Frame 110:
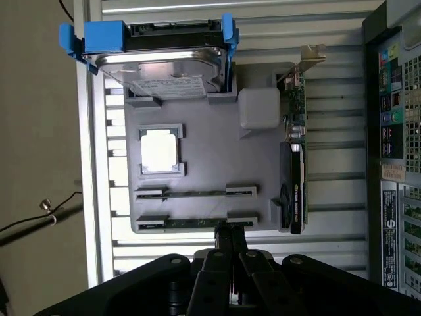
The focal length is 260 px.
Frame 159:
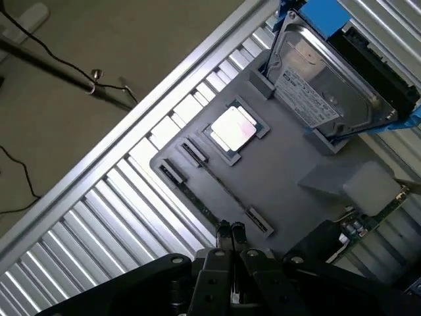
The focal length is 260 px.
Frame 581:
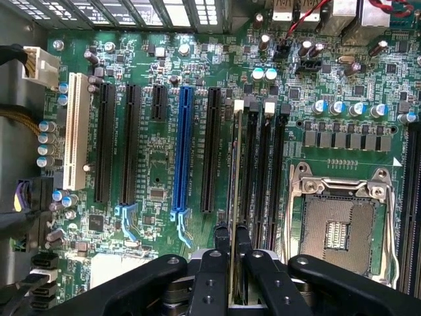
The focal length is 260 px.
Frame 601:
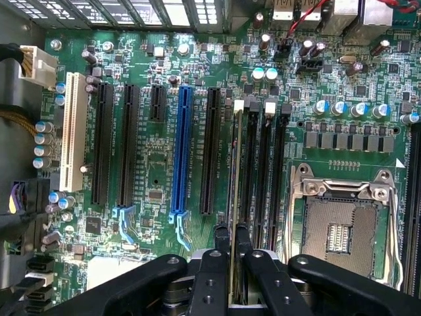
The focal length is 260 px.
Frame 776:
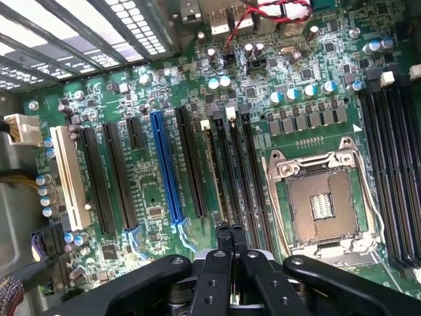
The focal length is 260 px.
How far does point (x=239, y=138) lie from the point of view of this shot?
The depth is 20.5 centimeters.
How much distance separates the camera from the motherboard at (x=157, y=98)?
Somewhere near 21.3 centimeters.
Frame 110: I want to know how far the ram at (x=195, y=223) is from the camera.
31.6 centimeters, roughly.
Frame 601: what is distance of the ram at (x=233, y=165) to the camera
Looks like 18.6 centimeters.
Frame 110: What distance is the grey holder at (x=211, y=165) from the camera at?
Somewhere near 32.2 centimeters.
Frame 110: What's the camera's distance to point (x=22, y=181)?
122.3 centimeters or so.
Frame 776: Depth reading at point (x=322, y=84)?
Its depth is about 20.2 centimeters.
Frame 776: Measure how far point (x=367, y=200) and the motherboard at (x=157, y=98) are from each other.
Looks like 18.7 centimeters.
